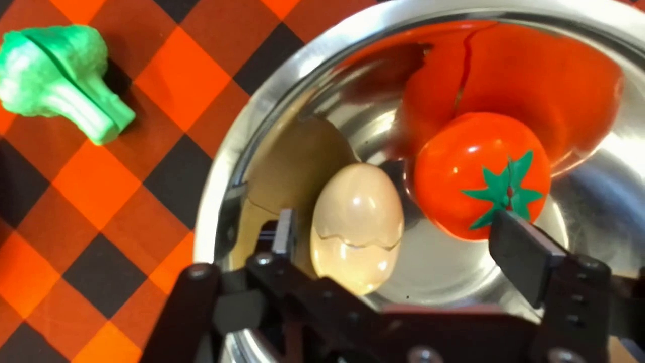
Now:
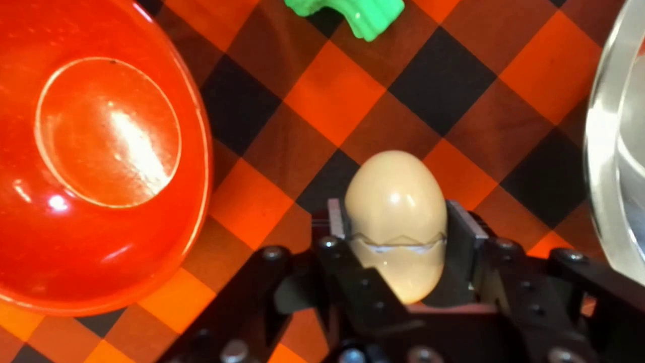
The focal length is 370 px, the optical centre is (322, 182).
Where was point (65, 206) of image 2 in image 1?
out of view
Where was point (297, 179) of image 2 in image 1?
[63, 256]
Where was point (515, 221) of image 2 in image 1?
hidden
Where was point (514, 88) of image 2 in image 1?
hidden
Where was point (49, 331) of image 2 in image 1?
out of view
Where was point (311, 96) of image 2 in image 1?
[75, 181]
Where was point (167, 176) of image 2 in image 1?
out of view
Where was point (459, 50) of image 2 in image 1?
[202, 154]
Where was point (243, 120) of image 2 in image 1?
[15, 196]
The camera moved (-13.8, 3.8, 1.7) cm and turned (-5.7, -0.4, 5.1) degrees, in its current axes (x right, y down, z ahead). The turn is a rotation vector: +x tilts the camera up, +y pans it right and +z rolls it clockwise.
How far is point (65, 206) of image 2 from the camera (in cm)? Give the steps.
Match in image 1: out of view, so can't triangulate
Depth by eye ≈ 22.1 cm
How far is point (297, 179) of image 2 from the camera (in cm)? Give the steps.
Match in image 1: (63, 256)
Lens distortion: small
Without the rotation = (63, 256) rotated by (5.7, 0.4, -5.1) degrees = (77, 240)
Disparity in x = 77 − 297 = -220 px
Pixels from centre = 77 − 322 = -245 px
Depth = (focal length × move right − pixels from centre × move ahead) / disparity = (370 × (-13.8) − (-245) × 1.7) / (-220) = (-5106 − (-416.5)) / (-220) = -4689.5 / (-220) = 21.3 cm
